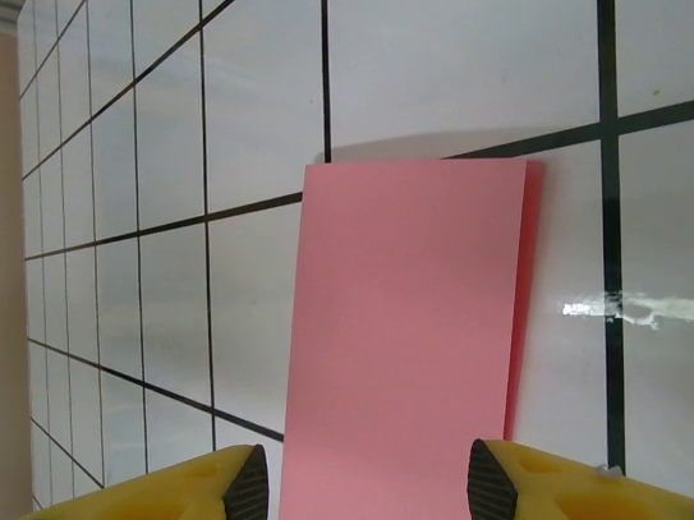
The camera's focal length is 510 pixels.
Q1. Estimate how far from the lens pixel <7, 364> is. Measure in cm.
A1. 65.3 cm

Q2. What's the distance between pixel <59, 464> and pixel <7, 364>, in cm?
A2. 20.6 cm

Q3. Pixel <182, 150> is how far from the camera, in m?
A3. 0.285 m

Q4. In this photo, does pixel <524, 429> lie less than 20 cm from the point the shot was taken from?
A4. Yep

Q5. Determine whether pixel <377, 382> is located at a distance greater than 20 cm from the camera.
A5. Nope

